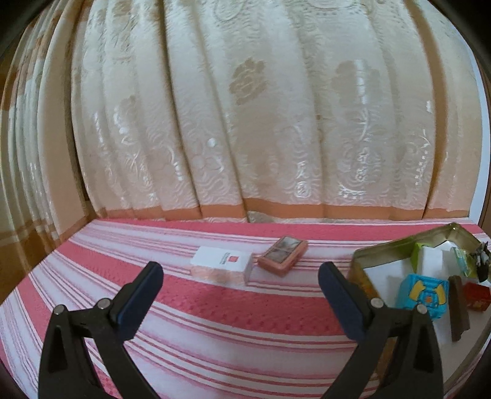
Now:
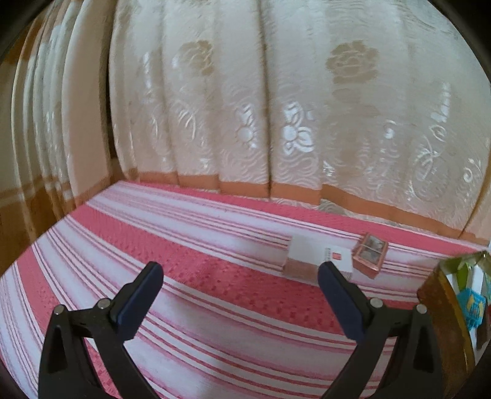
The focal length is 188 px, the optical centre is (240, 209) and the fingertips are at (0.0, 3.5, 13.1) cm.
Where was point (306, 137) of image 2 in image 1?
[212, 162]
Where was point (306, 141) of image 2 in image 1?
[214, 166]
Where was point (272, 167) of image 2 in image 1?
[196, 192]
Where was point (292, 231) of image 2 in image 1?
[208, 243]
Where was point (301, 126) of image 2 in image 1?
[206, 154]
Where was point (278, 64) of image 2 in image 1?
[179, 107]
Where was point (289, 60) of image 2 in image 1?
[185, 102]
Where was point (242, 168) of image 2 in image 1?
[174, 197]
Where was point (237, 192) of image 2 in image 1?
[178, 217]
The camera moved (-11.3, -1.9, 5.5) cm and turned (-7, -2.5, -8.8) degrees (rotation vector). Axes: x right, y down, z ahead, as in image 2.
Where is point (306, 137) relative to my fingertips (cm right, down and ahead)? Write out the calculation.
Same point in image 1: (212, 162)
Lens distortion: too large to triangulate
Depth ≈ 24.7 cm
Right of the camera ≈ 9.6 cm
Down from the camera ≈ -10.5 cm
Offset = (right, down, depth) - fingertips = (9.6, -10.5, 24.7) - (0.0, 3.5, 13.1) = (9.6, -14.0, 11.6) cm
Would closing now pinch that exact spot? no
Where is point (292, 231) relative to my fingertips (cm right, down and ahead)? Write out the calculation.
Same point in image 1: (208, 243)
Lens distortion: small
Corrected for the turn = (208, 243) rotated by (7, 2.5, 8.8) degrees = (214, 215)
Shift in x = 214 - 292 = -78 px
Pixels from centre = 214 - 240 = -26 px
Depth = (focal length × move right - pixels from centre × move ahead) / shift = (188 × (-11.3) - (-26) × 5.5) / (-78) = (-2124.4 - (-143)) / (-78) = -1981.4 / (-78) = 25.4 cm
Right of the camera ≈ 7.4 cm
Down from the camera ≈ 3.1 cm
Offset = (right, down, depth) - fingertips = (7.4, 3.1, 25.4) - (0.0, 3.5, 13.1) = (7.4, -0.4, 12.3) cm
Would closing now pinch that exact spot? no
